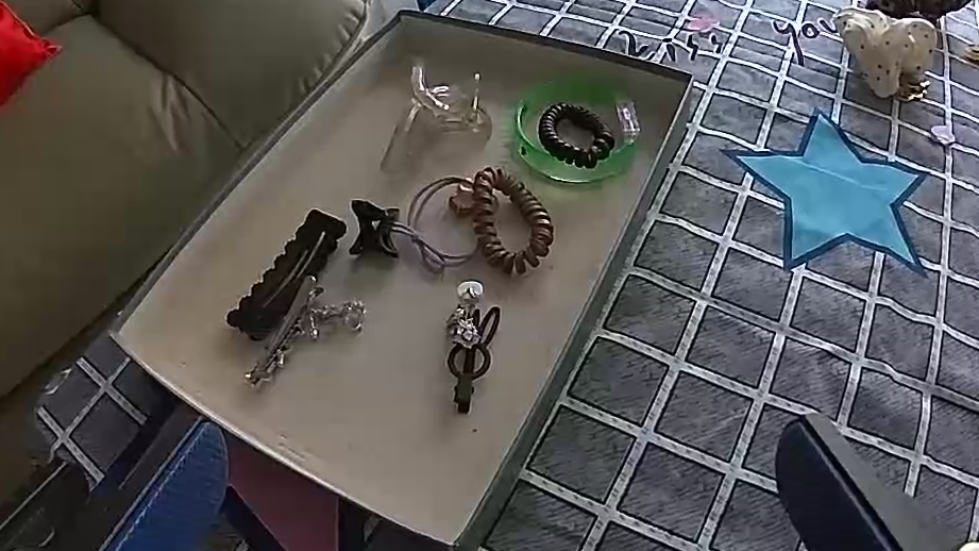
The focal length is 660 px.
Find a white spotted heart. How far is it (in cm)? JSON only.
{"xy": [895, 48], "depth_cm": 37.7}
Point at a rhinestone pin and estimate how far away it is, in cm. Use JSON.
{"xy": [305, 330], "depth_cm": 31.8}
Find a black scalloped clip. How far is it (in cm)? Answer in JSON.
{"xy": [286, 273], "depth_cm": 34.0}
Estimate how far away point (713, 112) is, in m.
0.40
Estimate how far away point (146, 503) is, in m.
0.08
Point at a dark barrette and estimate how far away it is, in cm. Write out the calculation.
Pixel: (475, 355)
Opposite edges: (454, 405), (482, 283)
Apparent size = √((482 - 454)² + (405 - 283)²) = 125 px
Physical size ≈ 6.0 cm
Depth = focal length · physical size / apparent size = 660 · 6.0 / 125 = 31.7 cm
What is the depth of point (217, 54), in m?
0.62
